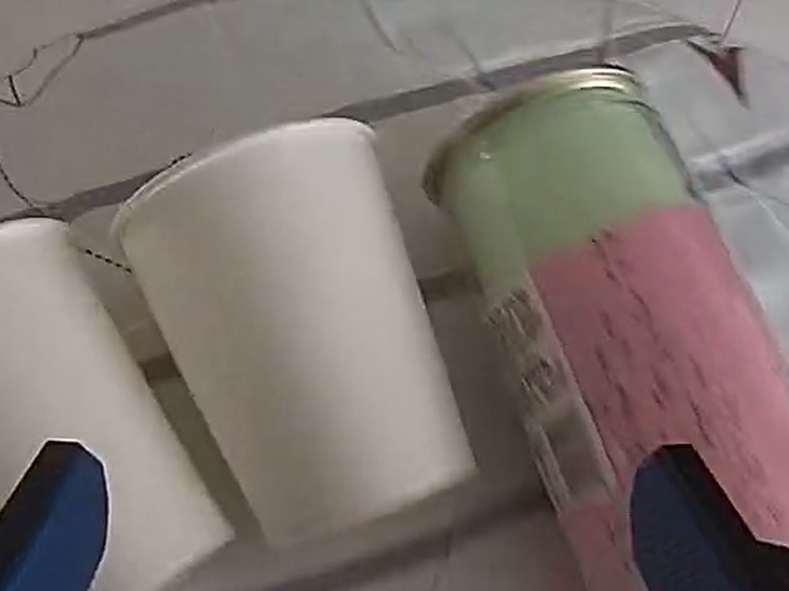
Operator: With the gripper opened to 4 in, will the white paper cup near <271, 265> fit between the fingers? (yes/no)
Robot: yes
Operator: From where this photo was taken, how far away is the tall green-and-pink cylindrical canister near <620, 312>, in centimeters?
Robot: 19.5
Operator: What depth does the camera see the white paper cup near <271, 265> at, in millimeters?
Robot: 198
